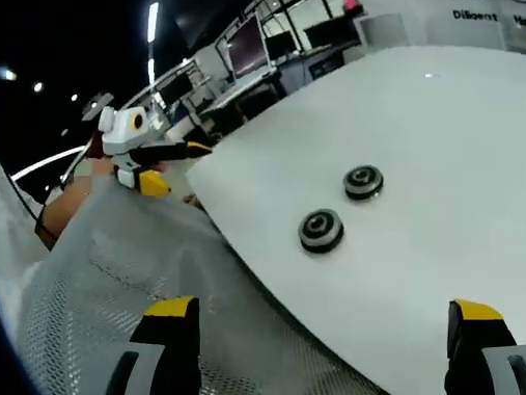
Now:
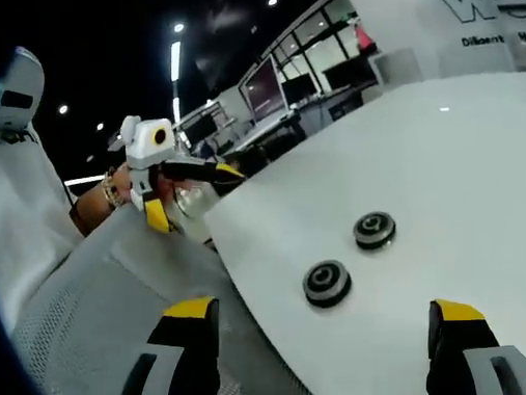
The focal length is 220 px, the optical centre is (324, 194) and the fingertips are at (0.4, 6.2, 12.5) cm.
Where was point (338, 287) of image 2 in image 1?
[333, 235]
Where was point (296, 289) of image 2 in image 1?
[291, 236]
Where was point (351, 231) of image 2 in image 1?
[340, 181]
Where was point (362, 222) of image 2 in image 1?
[352, 174]
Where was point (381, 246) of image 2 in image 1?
[369, 197]
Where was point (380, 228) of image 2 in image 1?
[369, 180]
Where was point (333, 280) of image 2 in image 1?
[327, 227]
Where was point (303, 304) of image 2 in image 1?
[298, 250]
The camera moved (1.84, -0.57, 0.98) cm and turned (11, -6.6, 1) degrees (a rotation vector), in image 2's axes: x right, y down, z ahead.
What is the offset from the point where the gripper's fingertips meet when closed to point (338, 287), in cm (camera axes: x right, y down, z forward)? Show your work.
Same point in image 1: (333, 235)
Lens distortion: small
Corrected for the turn = (333, 235) rotated by (-11, 6.6, -1) degrees = (361, 281)
Shift in x = 361 - 338 = 23 px
Pixels from centre = 361 - 324 = 37 px
Depth = (focal length * move right - pixels from centre * move ahead) / shift = (220 * 1.84 - 37 * 0.98) / 23 = (404.8 - 36.26) / 23 = 368.54 / 23 = 16.0 cm
Right of the camera ≈ 1.2 cm
Down from the camera ≈ 7.2 cm
Offset = (right, down, depth) - fingertips = (1.2, 7.2, 16.0) - (0.4, 6.2, 12.5) = (0.8, 1.0, 3.5) cm
Between the fingers? no
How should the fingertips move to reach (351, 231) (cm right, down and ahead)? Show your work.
Same point in image 1: (340, 181)
Lens distortion: small
Corrected for the turn = (340, 181) rotated by (-11, 6.6, -1) degrees = (366, 223)
Shift in x = 366 - 351 = 15 px
Pixels from centre = 366 - 324 = 42 px
Depth = (focal length * move right - pixels from centre * move ahead) / shift = (220 * 1.84 - 42 * 0.98) / 15 = (404.8 - 41.16) / 15 = 363.64 / 15 = 24.2 cm
Right of the camera = (x - centre x) * depth / focal length = (351 - 324) * 24.2 / 220 = 3.0 cm
Down from the camera = (y - centre y) * depth / focal length = (231 - 194) * 24.2 / 220 = 4.1 cm
Offset = (right, down, depth) - fingertips = (3.0, 4.1, 24.2) - (0.4, 6.2, 12.5) = (2.6, -2.1, 11.7) cm
Between the fingers? no
